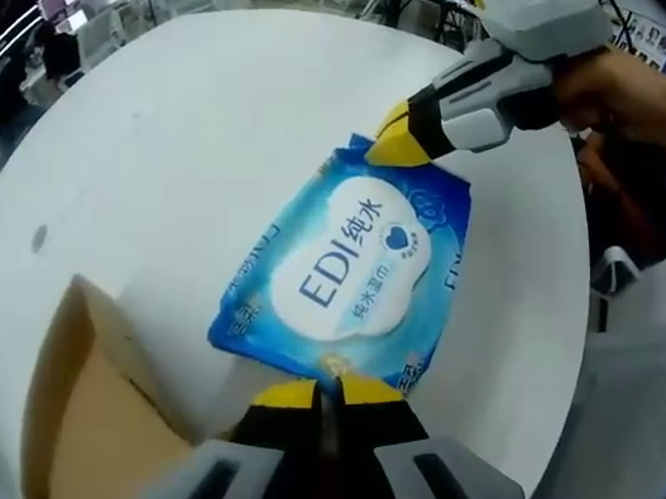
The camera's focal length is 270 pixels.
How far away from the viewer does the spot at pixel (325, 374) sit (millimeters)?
121
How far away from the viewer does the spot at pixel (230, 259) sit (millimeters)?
183
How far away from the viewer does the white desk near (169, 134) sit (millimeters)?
239
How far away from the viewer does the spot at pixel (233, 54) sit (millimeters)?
327
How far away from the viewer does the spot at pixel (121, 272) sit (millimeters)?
172
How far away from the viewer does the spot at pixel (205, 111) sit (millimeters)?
255
